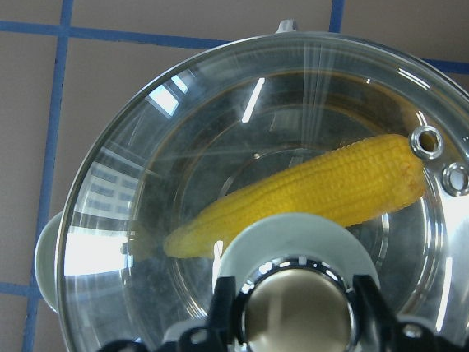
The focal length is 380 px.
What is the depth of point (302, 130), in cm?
26.8
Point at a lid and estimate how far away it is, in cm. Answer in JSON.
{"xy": [140, 182], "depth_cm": 21.9}
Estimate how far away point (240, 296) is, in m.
0.138
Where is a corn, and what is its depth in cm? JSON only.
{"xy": [372, 177], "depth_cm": 23.7}
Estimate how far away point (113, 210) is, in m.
0.209
